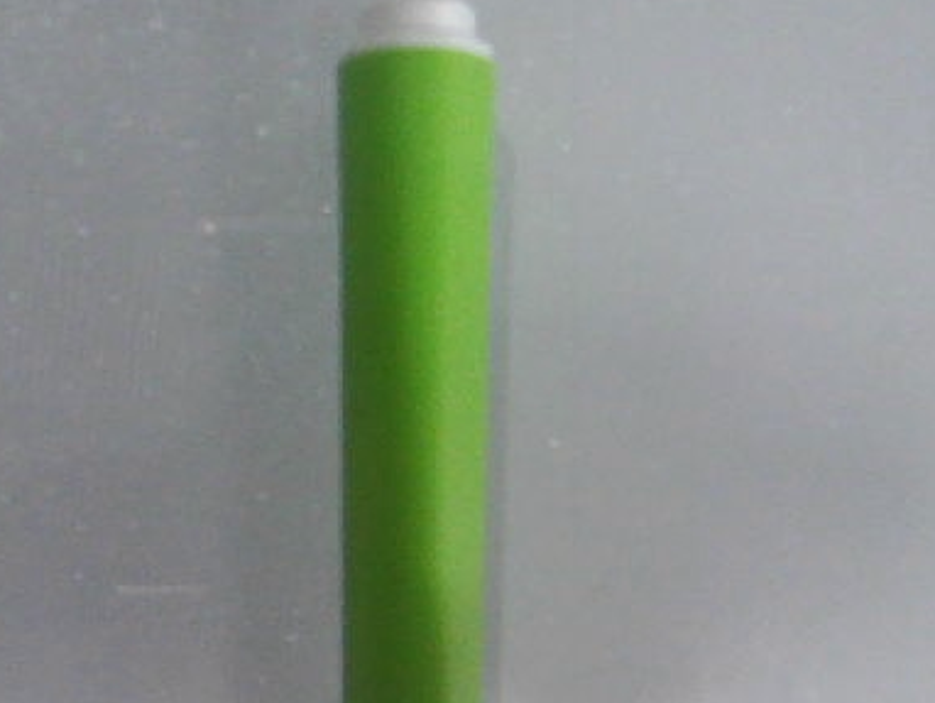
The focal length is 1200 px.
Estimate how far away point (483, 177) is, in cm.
11.4
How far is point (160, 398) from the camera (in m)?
0.131
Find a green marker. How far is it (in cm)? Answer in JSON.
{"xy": [419, 72], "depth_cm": 10.9}
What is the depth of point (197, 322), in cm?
13.0
